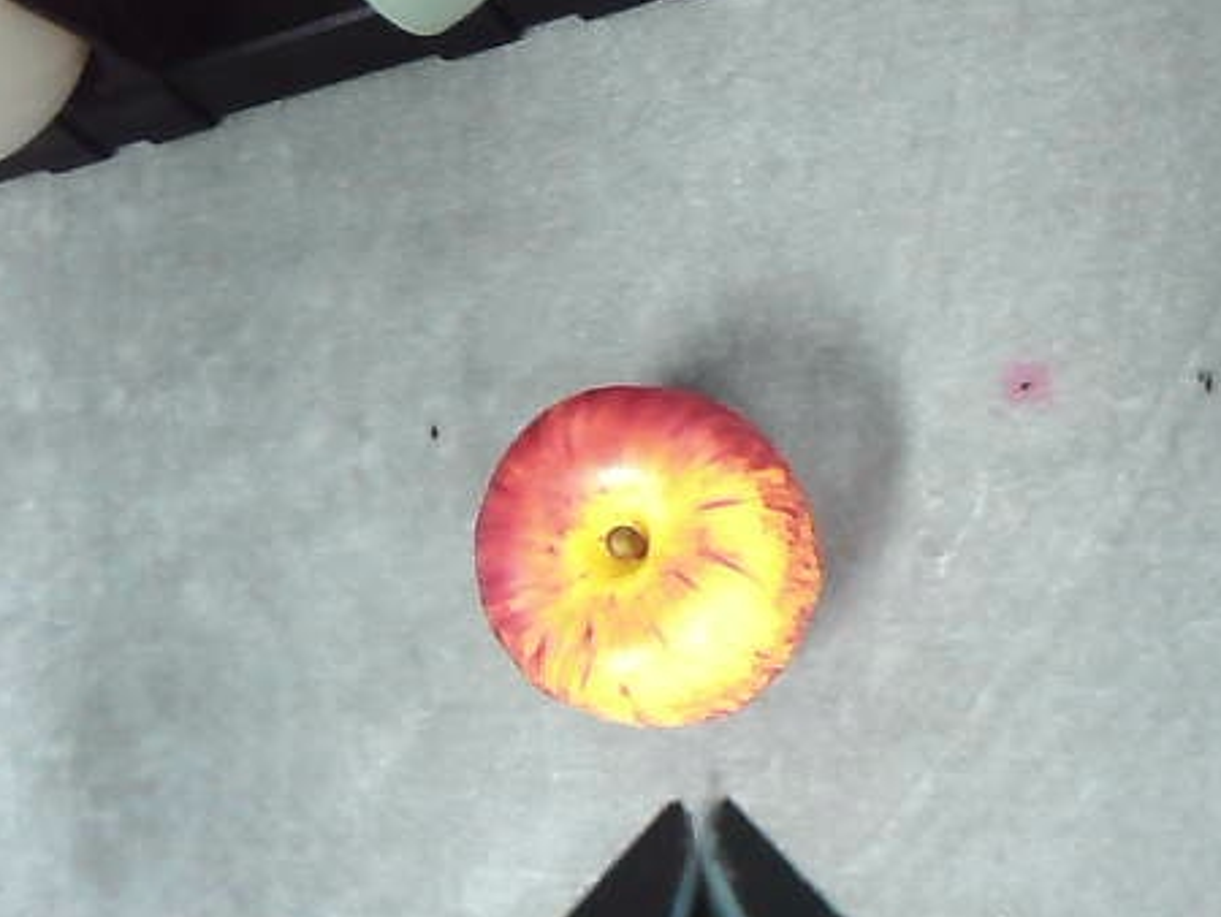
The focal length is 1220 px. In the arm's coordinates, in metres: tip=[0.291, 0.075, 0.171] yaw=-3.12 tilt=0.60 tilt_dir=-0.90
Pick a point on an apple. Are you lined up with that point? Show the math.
Apple: at (649, 565)
Where the gripper would land if lowered straight down: (968, 772)
Error right in the picture ~ -0.053 m
Error up in the picture ~ 0.043 m
Picture right, in the arm's axes = (cos(yaw), sin(yaw)) = (cos(-3.12), sin(-3.12)) = (-1.000, -0.022)
Picture up, in the arm's axes = (-sin(yaw), cos(yaw)) = (0.022, -1.000)
Move = error right * picture right + error up * picture up = -0.053 * (-1.000, -0.022) + 0.043 * (0.022, -1.000) = (0.054, -0.042) m
Target = tip + move = (0.291, 0.075) + (0.054, -0.042) = (0.345, 0.033) m
Distance to move = sqrt(0.054**2 + (-0.042)**2) = 0.068 m
Lined up (within 0.02 m)? 0.068 >= 0.02, so no
